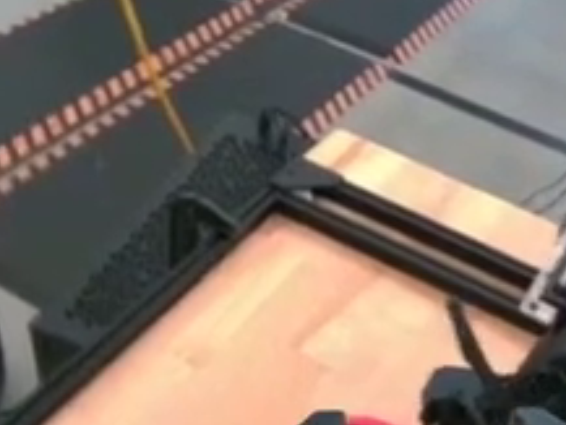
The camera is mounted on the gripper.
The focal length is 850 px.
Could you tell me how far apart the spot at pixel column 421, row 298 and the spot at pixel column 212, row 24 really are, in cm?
That's roughly 224.6 cm.
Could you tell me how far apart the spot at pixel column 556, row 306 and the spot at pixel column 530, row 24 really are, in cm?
That's roughly 292.4 cm.
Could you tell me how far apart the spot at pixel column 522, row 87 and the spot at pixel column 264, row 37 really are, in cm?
That's roughly 88.0 cm.
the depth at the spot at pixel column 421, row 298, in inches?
The depth is 32.7 in.
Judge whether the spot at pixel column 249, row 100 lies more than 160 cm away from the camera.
yes
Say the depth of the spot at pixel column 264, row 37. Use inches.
I'd say 114.0 in.
